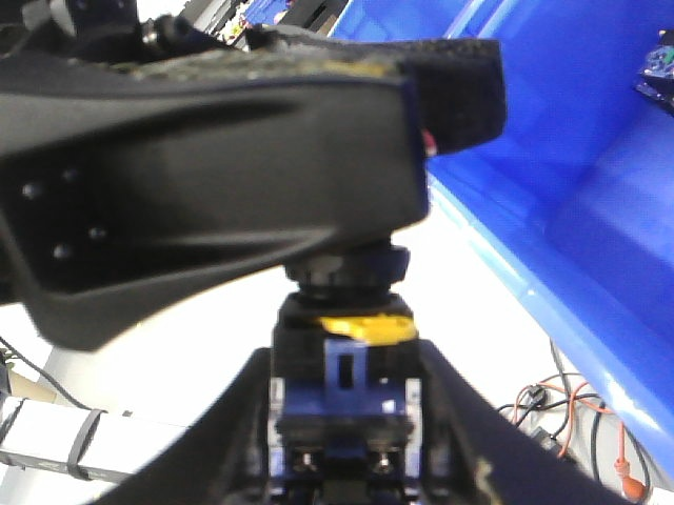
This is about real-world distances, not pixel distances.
The point at 300,371 and the point at 277,155 sit about 0.04 m from each other.
The direct distance between the point at 448,77 and the point at 302,136 works out to 0.04 m.
The direct distance between the point at 580,53 and the point at 560,348 works out to 0.29 m.
